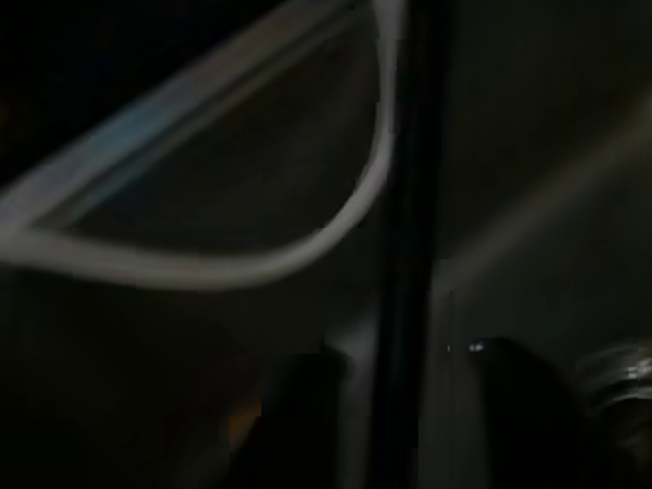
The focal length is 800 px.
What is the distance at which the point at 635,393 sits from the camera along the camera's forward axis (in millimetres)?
444

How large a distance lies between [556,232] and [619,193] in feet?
0.17

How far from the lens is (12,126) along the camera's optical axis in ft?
1.37

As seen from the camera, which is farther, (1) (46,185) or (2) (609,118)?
(2) (609,118)

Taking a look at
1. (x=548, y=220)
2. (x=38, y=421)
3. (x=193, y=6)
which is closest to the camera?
(x=38, y=421)

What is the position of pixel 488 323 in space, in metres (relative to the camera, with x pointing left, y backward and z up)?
(-0.103, -0.508, -0.050)

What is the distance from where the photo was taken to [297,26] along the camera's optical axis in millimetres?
426

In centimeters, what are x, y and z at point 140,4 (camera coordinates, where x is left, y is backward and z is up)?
(10.3, -44.7, 13.3)

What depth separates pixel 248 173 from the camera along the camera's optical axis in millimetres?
436

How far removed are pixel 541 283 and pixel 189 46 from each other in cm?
26.2

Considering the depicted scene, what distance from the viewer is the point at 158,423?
43.8 centimetres

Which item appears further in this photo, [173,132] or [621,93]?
[621,93]

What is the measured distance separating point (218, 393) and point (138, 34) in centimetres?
20.6

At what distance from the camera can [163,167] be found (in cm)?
41.2

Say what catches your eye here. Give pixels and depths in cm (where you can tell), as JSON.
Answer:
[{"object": "thin black utensil", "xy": [397, 240]}, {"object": "drain", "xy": [641, 383], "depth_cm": 44.6}]

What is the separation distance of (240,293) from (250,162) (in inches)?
2.83

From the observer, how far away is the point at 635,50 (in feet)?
1.70

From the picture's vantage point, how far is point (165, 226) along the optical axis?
1.387ft
